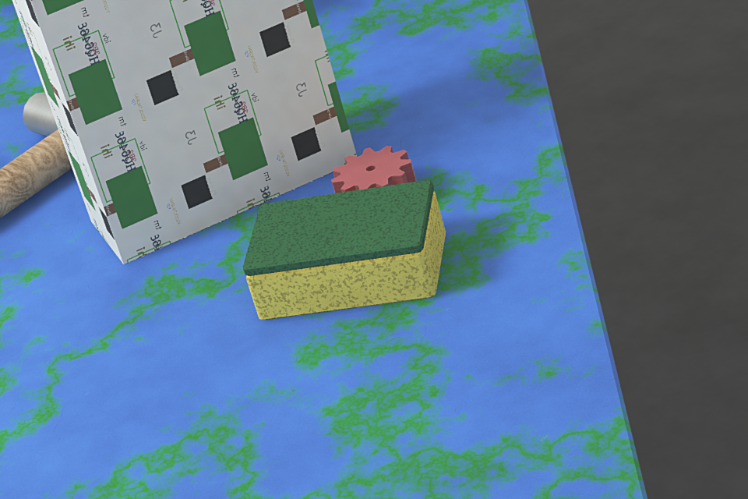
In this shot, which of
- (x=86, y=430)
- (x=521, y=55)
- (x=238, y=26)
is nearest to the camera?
(x=86, y=430)

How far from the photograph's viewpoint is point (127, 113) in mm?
1444

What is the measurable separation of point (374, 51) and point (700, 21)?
155.0 cm

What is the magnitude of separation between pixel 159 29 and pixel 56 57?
0.201 ft

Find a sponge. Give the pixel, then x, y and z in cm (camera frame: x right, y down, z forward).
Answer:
(345, 250), at (-1.5, 0.1, 136.9)

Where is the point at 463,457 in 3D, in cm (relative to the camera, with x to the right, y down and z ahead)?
(4.4, 10.3, 125.2)

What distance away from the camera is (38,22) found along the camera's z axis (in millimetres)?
1398

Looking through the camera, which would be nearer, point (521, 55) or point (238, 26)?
point (238, 26)

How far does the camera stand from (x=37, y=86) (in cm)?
170.7

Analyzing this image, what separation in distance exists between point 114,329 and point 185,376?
75 mm

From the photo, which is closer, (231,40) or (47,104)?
(231,40)

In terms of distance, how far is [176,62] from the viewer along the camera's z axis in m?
1.44

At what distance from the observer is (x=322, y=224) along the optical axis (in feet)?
4.58

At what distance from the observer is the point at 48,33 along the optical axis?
1.40 metres

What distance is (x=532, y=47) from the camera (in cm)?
158.6

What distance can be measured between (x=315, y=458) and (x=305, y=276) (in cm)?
13.2

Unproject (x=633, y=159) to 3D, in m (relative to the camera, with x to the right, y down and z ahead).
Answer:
(0.297, -0.103, 2.891)

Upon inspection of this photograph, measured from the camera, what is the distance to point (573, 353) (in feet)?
4.28
